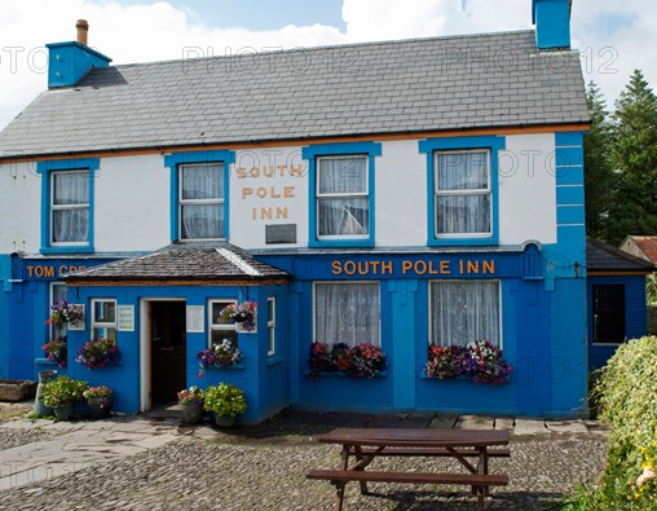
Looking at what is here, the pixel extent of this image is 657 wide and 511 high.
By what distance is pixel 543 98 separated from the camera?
14.0 m

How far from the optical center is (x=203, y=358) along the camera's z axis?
12942 mm

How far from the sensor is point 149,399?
1414cm

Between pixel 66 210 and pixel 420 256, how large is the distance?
817cm

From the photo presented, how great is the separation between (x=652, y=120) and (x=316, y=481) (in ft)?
190

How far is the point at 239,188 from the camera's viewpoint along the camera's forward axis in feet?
48.9

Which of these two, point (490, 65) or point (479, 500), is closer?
point (479, 500)

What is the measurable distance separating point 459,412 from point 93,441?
6761 millimetres

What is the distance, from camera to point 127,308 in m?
13.9

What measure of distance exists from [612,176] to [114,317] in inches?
1693

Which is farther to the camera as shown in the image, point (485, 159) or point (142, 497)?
point (485, 159)

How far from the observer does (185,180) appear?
15328 mm

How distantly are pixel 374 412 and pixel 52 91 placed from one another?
1188 centimetres

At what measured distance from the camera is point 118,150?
15.4 meters

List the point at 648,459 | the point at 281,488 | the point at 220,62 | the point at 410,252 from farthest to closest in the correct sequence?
the point at 220,62 → the point at 410,252 → the point at 281,488 → the point at 648,459

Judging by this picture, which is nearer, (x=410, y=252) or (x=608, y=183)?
(x=410, y=252)

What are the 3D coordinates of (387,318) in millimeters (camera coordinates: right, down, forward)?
(1178, 1269, 14206)

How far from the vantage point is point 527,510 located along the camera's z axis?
25.2 ft

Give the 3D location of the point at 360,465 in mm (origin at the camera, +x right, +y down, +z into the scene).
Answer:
(362, 2407, 8163)

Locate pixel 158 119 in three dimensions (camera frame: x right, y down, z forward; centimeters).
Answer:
(-392, -313, 1609)

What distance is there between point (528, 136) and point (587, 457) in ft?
20.3

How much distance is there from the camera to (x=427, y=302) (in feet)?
46.1

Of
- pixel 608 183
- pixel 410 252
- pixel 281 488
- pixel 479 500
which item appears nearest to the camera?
pixel 479 500
